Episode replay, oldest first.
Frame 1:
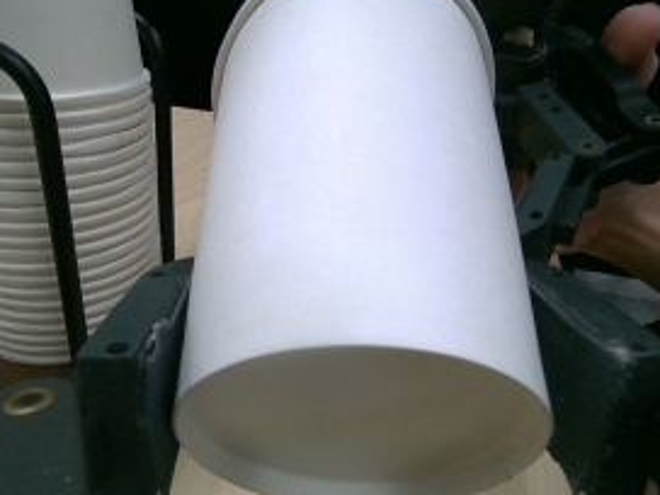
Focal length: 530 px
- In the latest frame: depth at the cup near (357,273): 6.3cm
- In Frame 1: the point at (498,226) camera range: 7.6cm
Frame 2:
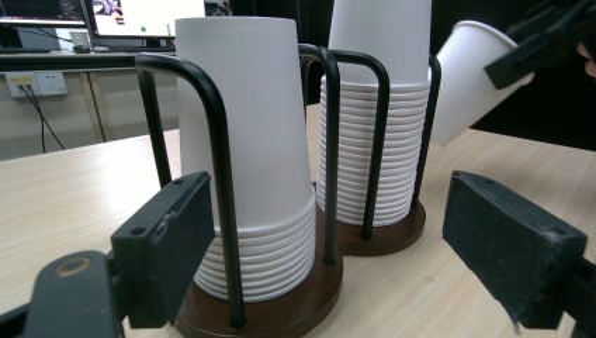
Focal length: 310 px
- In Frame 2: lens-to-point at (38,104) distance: 122.7cm
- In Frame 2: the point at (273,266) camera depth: 15.2cm
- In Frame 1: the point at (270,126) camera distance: 8.1cm
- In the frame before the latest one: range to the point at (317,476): 8.3cm
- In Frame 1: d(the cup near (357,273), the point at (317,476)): 4.0cm
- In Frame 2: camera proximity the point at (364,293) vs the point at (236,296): the point at (236,296)
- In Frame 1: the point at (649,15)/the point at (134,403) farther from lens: the point at (649,15)
